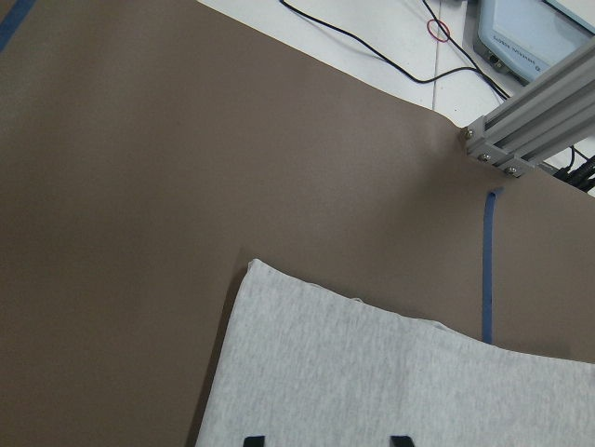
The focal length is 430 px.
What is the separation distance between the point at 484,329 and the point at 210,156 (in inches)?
10.00

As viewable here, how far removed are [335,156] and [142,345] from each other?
20.0 cm

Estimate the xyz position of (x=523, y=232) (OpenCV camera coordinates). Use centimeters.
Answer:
(21.2, 0.6, 40.6)

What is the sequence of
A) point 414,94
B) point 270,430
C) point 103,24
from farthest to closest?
point 414,94 → point 103,24 → point 270,430

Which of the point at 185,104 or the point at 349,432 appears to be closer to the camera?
the point at 349,432

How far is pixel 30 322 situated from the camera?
0.230 meters

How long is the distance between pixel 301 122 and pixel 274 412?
215mm

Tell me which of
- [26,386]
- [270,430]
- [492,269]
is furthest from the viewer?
[492,269]

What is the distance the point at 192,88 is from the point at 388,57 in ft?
1.159

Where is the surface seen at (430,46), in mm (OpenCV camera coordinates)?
(193, -260, 626)

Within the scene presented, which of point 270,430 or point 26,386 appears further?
point 270,430

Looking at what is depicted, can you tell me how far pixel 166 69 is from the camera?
1.038ft

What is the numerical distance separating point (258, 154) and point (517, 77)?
54.7 cm

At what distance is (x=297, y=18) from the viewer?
0.542 m

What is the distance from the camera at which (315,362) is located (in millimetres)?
282

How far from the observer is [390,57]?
58.5cm

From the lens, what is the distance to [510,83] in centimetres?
66.9

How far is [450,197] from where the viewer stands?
0.384 metres

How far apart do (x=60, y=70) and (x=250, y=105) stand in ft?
0.427

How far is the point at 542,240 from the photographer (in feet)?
1.353

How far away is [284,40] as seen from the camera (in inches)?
20.52

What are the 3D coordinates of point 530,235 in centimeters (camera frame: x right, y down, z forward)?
(22.0, 0.9, 40.9)
